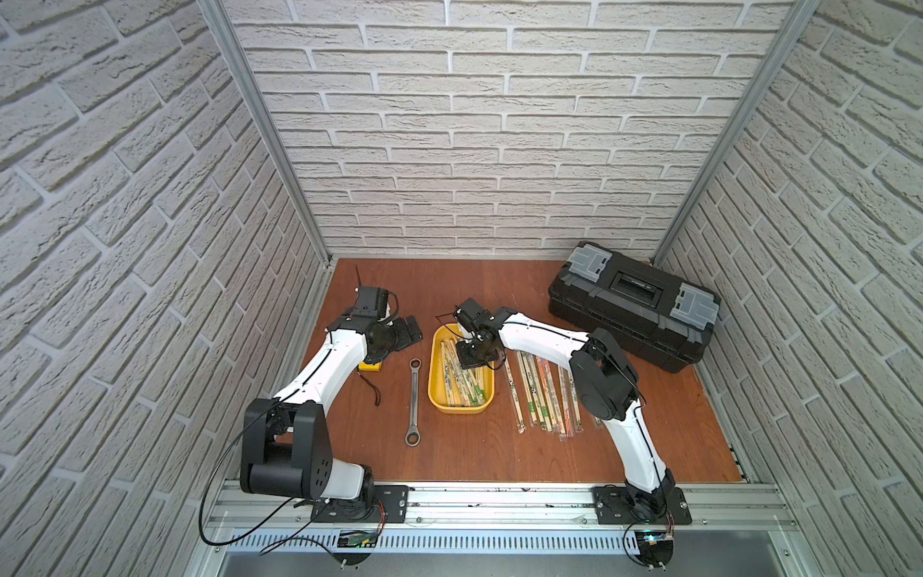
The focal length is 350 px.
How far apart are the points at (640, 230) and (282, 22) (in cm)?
112.9
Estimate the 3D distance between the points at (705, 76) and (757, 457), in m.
0.916
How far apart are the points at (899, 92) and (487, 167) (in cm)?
78.1
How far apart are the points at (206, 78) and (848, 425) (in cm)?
139.6
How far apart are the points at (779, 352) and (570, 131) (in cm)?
71.7
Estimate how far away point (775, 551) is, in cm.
71.6
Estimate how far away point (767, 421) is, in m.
0.808
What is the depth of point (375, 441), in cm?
84.6
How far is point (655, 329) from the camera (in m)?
0.871
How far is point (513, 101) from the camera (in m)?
0.862
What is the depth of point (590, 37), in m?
0.759
